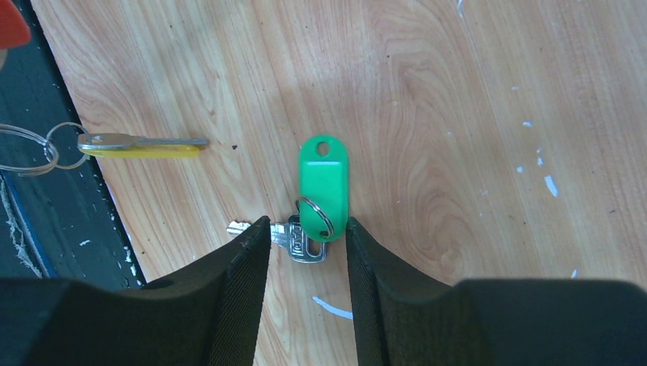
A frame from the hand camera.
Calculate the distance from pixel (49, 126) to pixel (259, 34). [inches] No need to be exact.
6 in

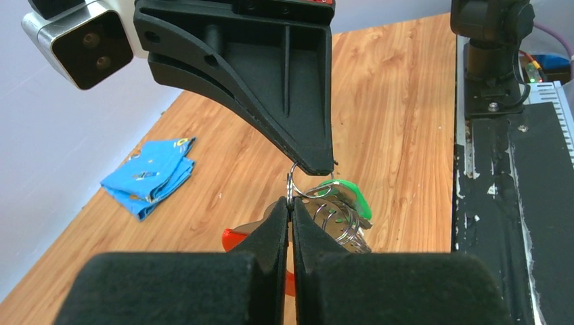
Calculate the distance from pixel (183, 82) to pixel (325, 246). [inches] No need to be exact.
5 in

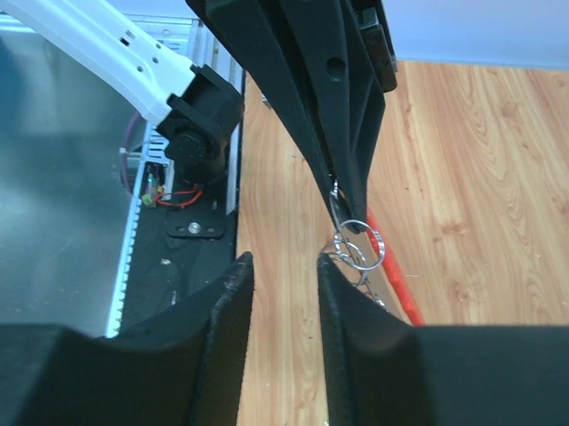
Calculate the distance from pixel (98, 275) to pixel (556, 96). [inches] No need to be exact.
30 in

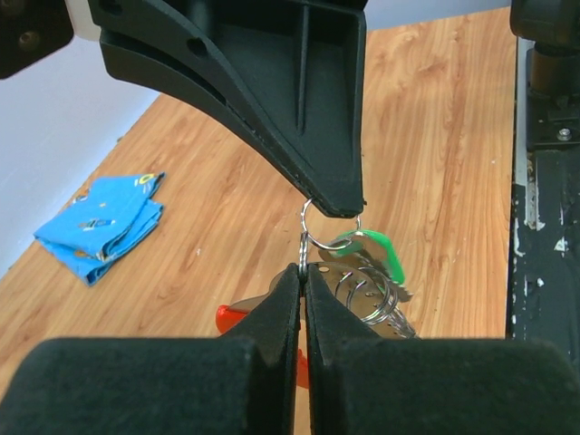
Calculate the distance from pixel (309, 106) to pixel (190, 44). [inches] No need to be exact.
2 in

